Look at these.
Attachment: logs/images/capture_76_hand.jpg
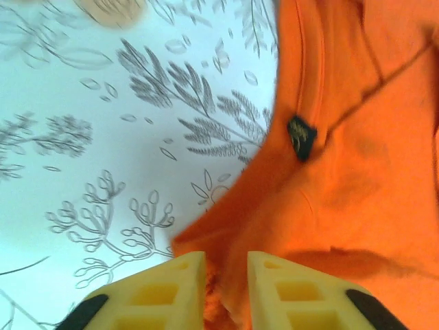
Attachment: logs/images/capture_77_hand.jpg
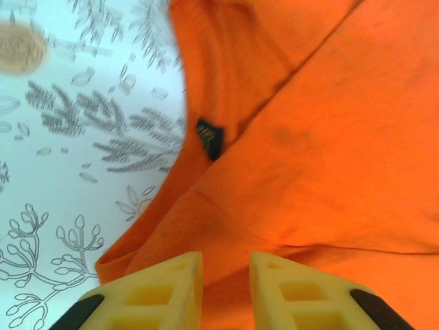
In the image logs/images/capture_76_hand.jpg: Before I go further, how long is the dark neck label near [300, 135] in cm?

2.0 centimeters

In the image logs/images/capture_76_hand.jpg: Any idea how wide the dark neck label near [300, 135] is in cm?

1.2 centimeters

